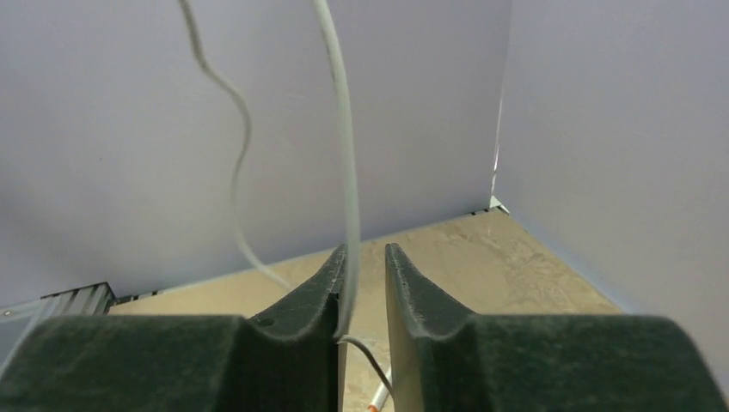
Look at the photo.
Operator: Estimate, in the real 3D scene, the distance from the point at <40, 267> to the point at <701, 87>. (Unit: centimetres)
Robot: 89.9 cm.
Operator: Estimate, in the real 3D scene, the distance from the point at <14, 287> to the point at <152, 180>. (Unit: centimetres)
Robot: 28.5 cm.
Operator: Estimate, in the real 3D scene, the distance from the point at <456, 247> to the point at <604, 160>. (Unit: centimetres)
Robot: 26.2 cm.
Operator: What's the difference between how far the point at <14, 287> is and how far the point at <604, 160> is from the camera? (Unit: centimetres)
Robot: 9.0 cm.
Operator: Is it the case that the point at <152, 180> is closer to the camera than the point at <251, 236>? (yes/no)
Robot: Yes.
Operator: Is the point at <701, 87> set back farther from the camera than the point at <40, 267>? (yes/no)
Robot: No.
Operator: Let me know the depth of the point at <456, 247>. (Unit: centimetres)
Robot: 64.9 cm.
